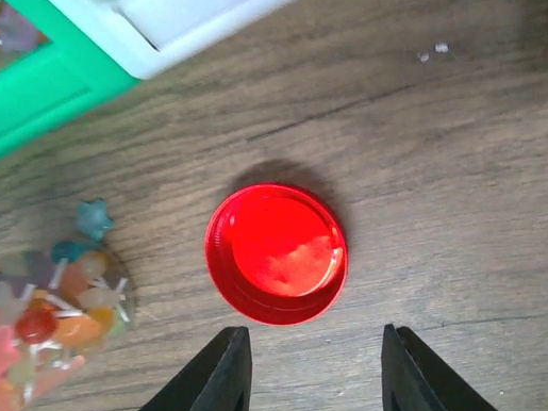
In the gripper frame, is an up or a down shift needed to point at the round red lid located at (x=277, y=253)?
Down

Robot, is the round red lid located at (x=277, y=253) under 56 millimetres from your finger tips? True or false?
False

